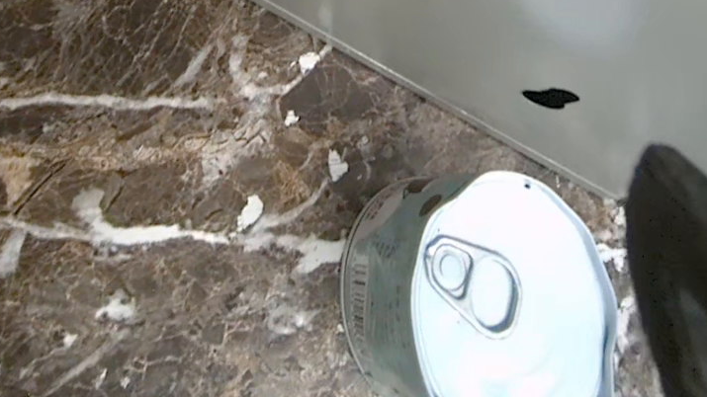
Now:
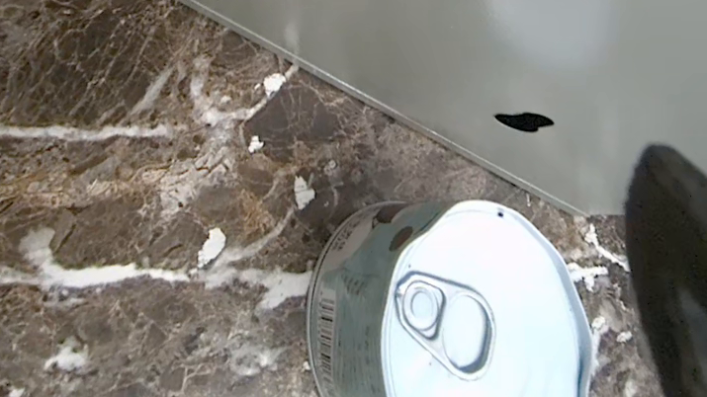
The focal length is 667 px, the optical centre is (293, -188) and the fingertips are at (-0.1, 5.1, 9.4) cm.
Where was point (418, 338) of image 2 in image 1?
[446, 297]
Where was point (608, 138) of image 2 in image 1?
[637, 121]
